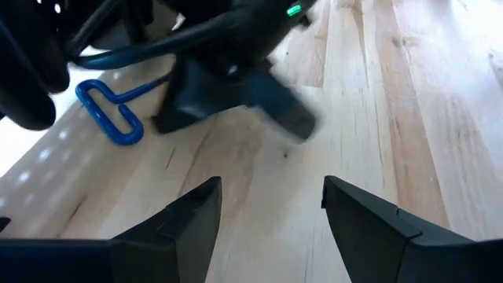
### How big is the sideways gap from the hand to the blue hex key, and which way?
For the blue hex key: 113 millimetres to the left.

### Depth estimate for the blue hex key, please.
The blue hex key sits about 209 millimetres away.

